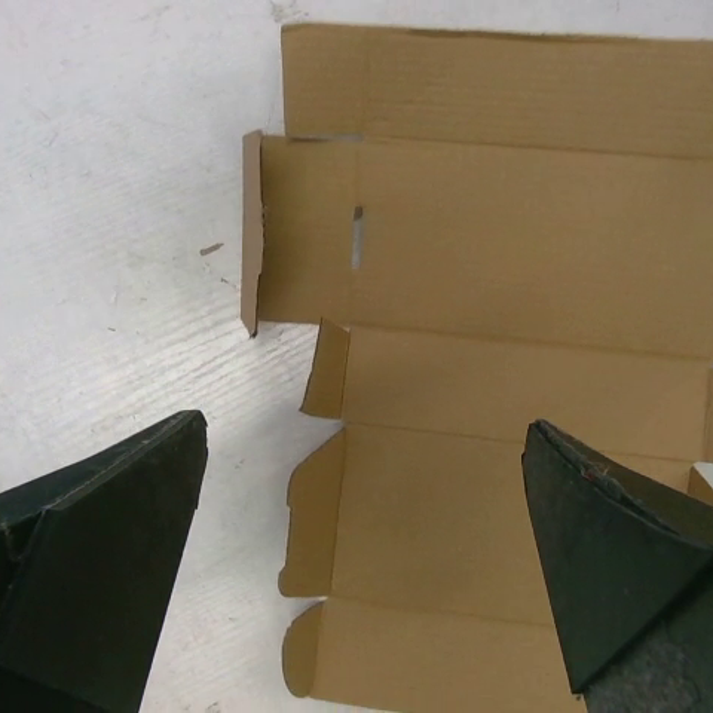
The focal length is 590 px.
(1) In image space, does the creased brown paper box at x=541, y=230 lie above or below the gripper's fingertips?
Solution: above
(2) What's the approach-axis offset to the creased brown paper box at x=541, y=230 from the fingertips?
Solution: about 15.4 centimetres
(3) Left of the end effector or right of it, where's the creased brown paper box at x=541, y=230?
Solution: right
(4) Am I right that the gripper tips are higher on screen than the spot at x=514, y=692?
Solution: yes
